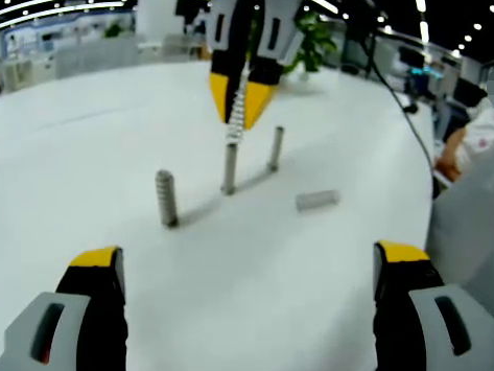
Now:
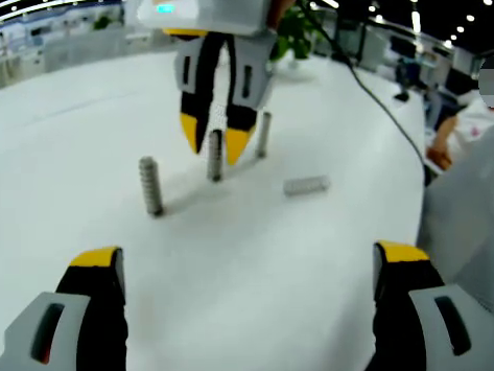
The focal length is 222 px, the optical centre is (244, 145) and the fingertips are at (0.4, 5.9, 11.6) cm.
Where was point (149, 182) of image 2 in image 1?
[165, 194]
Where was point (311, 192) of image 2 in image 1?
[322, 206]
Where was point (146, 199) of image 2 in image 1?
[161, 210]
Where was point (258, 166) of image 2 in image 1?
[271, 179]
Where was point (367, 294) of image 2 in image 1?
[367, 297]
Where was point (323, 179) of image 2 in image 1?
[334, 192]
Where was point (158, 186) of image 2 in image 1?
[173, 198]
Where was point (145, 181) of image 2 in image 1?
[161, 193]
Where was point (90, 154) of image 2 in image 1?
[103, 164]
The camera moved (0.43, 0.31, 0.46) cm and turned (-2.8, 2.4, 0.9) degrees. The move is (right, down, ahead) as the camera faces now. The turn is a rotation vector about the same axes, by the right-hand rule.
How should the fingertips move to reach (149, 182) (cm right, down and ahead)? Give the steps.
In image 1: (165, 194)
Lens distortion: small
Without the rotation = (165, 194) rotated by (2.8, -2.4, -0.9) degrees = (156, 185)
Disparity in x = 156 - 149 = 7 px, too small to triangulate
Depth ≈ 16.1 cm
Right of the camera ≈ -7.4 cm
Down from the camera ≈ 2.9 cm
From the fingertips = (right, down, depth) - fingertips = (-7.4, 2.9, 16.1) - (0.4, 5.9, 11.6) = (-7.8, -3.0, 4.5) cm
Is that point where the fingertips would close? no
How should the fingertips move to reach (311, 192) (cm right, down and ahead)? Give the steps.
In image 1: (322, 206)
Lens distortion: small
Without the rotation = (322, 206) rotated by (2.8, -2.4, -0.9) degrees = (312, 193)
Disparity in x = 312 - 311 = 1 px, too small to triangulate
Depth ≈ 23.5 cm
Right of the camera ≈ 7.4 cm
Down from the camera ≈ 5.3 cm
From the fingertips = (right, down, depth) - fingertips = (7.4, 5.3, 23.5) - (0.4, 5.9, 11.6) = (7.0, -0.6, 11.9) cm
Is that point where the fingertips would close? no
